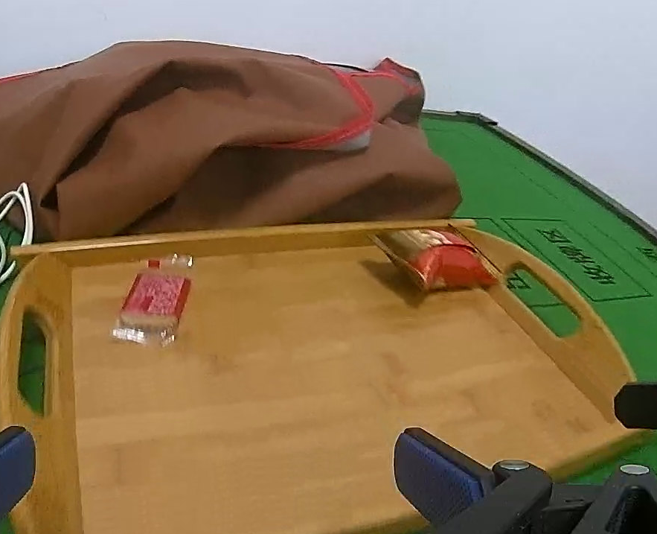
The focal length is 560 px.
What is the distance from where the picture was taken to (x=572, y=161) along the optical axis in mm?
1150

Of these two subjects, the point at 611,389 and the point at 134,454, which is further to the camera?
the point at 611,389

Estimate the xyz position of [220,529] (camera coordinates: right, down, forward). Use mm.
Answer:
(-42, 109, 210)

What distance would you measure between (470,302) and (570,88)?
2.852 feet

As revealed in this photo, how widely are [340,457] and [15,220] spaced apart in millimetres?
326

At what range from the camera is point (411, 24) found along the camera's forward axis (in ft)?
2.899

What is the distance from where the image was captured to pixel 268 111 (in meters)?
0.426

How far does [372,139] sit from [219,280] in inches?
7.12

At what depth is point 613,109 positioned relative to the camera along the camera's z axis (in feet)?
3.662

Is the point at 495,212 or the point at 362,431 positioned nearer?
the point at 362,431

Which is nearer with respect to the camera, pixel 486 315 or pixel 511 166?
pixel 486 315

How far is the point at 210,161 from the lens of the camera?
0.390 m

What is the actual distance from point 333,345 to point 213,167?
159mm

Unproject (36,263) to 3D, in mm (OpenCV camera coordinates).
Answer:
(-184, -4, 318)

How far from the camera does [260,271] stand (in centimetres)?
39.1

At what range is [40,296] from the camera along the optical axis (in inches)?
11.66

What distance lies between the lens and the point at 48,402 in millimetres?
241
